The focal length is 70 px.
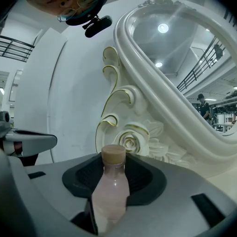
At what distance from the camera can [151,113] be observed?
120 millimetres

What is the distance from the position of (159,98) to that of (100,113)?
156 mm

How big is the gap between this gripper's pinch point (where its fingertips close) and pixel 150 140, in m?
0.072

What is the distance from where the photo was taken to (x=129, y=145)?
110 mm

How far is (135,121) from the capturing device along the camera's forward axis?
130 mm

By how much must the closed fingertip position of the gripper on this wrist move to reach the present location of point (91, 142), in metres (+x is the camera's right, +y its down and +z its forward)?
(-0.072, 0.028, 0.106)

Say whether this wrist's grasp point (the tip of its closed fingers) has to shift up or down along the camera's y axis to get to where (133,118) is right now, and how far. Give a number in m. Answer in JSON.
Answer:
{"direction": "up", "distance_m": 0.053}

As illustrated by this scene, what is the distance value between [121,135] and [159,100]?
85mm

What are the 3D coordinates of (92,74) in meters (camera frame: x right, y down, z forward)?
(-0.090, -0.159, 0.215)

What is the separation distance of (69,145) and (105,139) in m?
0.235

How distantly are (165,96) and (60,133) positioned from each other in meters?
0.444

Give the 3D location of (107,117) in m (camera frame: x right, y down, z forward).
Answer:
(-0.024, -0.002, 0.146)

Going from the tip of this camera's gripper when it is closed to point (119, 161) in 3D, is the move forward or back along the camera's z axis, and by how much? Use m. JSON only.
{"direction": "back", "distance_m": 0.020}

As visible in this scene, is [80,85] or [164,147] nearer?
[164,147]

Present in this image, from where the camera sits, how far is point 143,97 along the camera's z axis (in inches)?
4.60

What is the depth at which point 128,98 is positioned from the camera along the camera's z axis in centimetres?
12.8

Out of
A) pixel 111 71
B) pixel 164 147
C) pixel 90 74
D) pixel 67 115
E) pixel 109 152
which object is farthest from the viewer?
pixel 67 115

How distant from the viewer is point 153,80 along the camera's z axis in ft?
0.334

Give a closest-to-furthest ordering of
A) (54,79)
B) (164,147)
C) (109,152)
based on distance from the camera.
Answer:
(109,152)
(164,147)
(54,79)

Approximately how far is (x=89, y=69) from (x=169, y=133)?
12.25 inches

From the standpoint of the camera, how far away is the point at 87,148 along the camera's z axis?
220 millimetres

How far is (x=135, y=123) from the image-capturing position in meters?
0.122

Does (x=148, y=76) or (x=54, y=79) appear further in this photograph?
(x=54, y=79)

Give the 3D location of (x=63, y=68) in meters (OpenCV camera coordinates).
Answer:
(-0.350, -0.323, 0.313)

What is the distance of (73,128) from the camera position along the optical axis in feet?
0.820

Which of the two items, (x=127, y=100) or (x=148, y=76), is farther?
(x=127, y=100)

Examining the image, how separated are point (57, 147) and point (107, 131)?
0.408 m
